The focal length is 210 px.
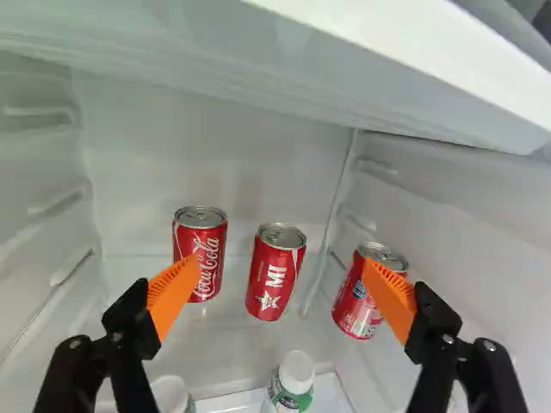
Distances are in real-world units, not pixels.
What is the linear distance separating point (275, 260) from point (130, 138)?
23.4 cm

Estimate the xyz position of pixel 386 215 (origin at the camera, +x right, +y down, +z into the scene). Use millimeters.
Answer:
(144, 1, 286)

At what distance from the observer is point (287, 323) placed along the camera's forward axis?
0.43m

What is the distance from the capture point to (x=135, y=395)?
7.8 cm

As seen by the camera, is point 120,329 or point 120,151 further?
point 120,151

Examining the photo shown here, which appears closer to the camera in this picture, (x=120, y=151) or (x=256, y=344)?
(x=120, y=151)

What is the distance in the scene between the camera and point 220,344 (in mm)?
367

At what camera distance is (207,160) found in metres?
0.29

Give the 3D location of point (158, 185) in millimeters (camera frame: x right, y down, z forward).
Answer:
(-172, -41, 282)

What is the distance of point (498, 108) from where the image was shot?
6.5 cm

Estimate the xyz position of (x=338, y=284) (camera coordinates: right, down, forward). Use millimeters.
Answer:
(101, 127, 376)

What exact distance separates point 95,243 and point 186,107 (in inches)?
8.85

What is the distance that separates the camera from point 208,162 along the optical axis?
288 mm

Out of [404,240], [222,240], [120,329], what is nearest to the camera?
[120,329]

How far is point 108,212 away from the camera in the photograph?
278 mm

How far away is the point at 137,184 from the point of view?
10.80 inches

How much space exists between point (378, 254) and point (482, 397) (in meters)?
0.15

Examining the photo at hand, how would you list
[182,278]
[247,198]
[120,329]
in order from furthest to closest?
[247,198] > [182,278] > [120,329]

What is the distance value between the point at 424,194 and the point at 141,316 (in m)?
0.28

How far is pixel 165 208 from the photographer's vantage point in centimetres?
29.7

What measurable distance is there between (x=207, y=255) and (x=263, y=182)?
0.15 metres

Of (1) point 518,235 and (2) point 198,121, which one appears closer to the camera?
(1) point 518,235

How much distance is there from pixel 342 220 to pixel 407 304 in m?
0.26
